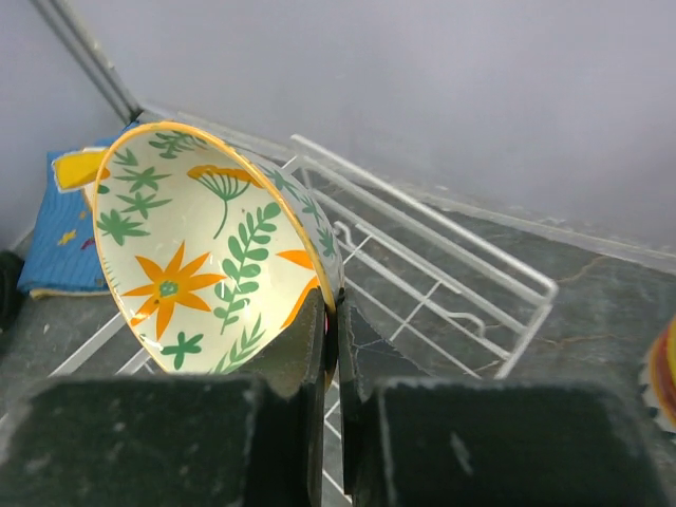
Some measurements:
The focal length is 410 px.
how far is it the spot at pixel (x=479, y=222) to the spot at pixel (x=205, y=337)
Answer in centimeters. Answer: I get 34.6 cm.
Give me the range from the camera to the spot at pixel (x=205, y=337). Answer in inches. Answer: Depth: 7.8 in.
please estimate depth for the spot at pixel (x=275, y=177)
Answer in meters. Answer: The spot at pixel (x=275, y=177) sits about 0.129 m away.
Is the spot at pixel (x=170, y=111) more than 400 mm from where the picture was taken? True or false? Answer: True
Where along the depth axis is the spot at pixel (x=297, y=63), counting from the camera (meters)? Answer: Roughly 0.419 m from the viewpoint.
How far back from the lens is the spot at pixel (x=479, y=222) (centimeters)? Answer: I'd say 45.4 cm.
